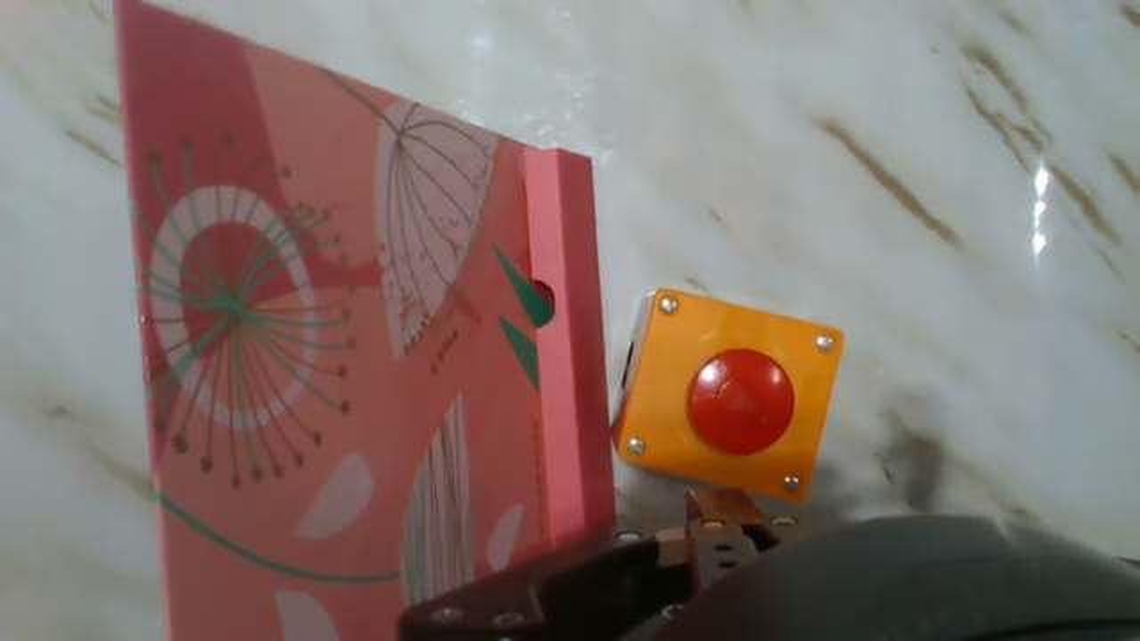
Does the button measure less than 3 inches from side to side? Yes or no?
Yes
